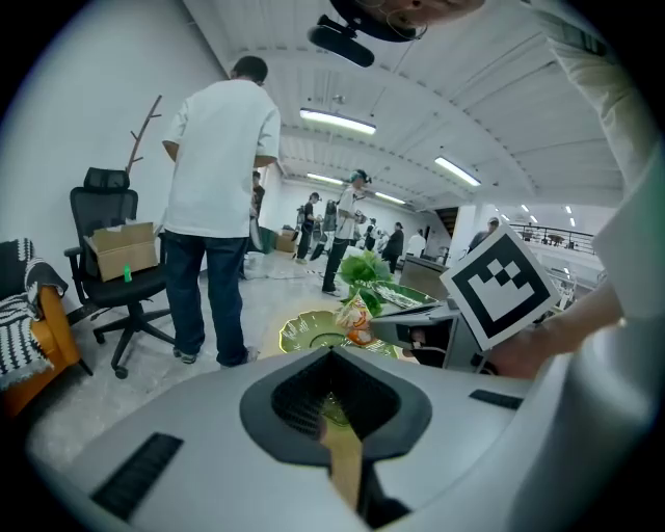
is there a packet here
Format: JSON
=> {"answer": true}
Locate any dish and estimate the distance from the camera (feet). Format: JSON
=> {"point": [302, 330], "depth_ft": 0.9}
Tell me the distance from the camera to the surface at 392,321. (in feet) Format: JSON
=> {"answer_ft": 0.5}
